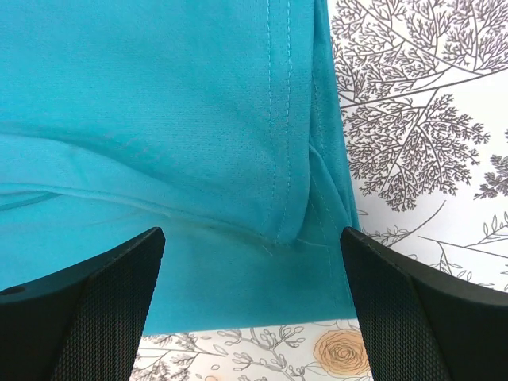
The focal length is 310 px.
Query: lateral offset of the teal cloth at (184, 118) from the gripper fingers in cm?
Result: left by 3.4 cm
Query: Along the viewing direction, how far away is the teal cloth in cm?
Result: 15.7 cm
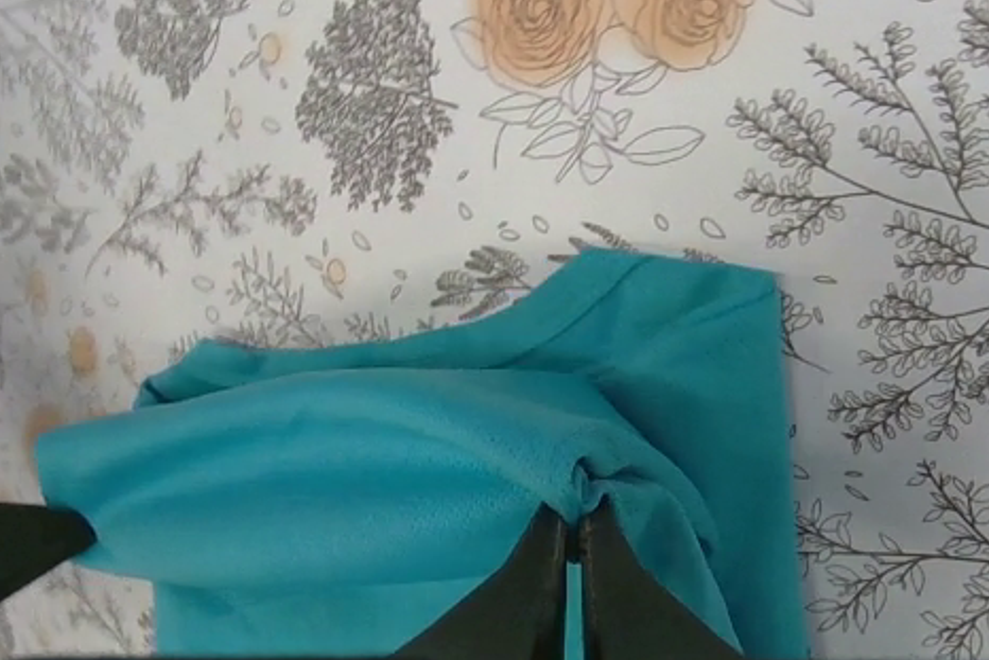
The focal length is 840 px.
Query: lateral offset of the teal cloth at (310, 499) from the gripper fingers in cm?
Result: left by 6.4 cm
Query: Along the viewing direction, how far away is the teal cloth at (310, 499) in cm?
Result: 19.9 cm
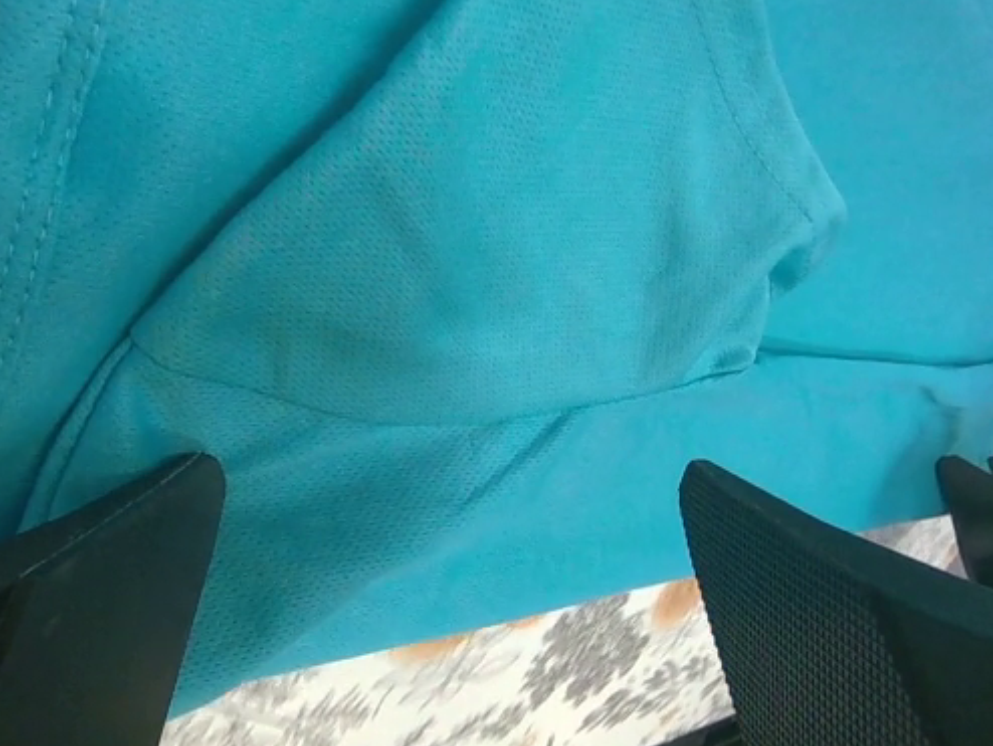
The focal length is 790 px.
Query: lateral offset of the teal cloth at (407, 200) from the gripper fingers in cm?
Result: left by 0.7 cm
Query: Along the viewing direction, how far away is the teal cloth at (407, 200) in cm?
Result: 14.2 cm
